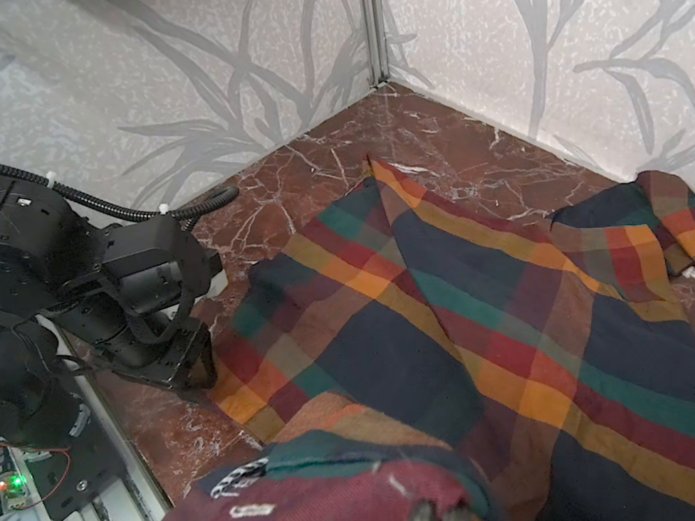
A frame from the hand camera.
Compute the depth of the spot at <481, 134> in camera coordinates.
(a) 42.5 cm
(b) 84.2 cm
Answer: b
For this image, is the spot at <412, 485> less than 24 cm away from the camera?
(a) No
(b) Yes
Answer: b
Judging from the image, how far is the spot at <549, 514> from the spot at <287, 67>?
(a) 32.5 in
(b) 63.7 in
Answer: a
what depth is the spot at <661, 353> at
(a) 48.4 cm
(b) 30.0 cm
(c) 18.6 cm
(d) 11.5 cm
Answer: a
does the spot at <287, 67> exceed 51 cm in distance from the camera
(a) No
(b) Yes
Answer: b
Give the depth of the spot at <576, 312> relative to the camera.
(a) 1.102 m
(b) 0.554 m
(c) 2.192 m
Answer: b
